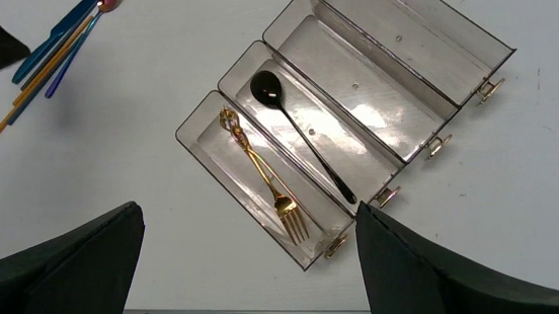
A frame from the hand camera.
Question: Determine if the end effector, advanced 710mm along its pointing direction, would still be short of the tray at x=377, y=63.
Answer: No.

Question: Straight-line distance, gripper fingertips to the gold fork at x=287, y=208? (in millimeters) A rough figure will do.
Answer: 352mm.

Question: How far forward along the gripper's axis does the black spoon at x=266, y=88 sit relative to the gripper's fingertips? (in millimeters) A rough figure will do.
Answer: 328mm.

